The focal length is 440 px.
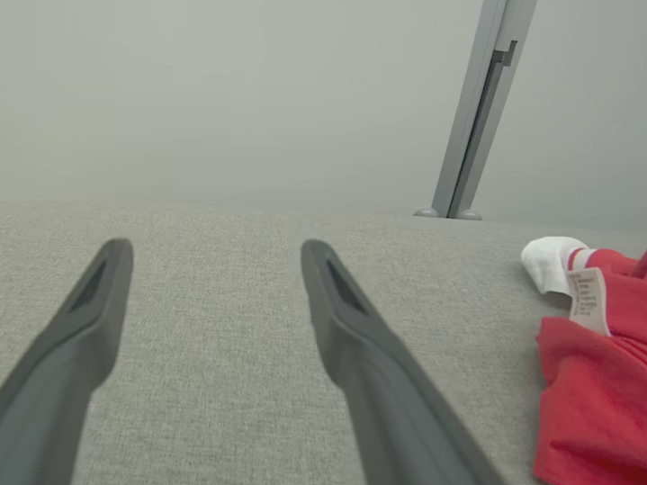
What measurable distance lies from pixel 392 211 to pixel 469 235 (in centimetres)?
33.9

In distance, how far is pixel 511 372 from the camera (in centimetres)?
27.2

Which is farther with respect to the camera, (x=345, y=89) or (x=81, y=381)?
(x=345, y=89)

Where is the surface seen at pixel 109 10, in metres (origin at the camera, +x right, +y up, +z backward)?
(-0.300, 0.332, -0.566)

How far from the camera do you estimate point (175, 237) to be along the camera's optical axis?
0.36 meters

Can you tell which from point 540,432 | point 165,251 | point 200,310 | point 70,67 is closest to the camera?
point 540,432

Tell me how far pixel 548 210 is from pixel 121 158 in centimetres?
69.8

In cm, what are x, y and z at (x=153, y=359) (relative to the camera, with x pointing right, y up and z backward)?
(-9.6, -6.8, -24.1)

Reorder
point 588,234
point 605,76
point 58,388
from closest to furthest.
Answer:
1. point 58,388
2. point 588,234
3. point 605,76

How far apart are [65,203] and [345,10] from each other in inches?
17.48

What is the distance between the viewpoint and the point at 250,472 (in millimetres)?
197

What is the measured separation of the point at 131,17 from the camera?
0.57 metres

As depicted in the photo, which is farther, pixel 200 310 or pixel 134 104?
pixel 134 104

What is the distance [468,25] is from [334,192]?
0.969 feet

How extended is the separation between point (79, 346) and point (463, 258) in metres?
0.34

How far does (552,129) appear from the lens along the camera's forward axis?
71.4 cm

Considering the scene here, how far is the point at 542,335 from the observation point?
10.11 inches

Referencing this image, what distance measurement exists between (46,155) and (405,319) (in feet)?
2.18

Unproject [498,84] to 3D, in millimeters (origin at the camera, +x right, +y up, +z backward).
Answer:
(245, 226, -676)

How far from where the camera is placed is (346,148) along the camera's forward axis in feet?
2.30

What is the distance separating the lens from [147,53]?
601 mm

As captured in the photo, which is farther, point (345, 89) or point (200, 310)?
point (345, 89)

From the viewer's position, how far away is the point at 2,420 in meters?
0.05
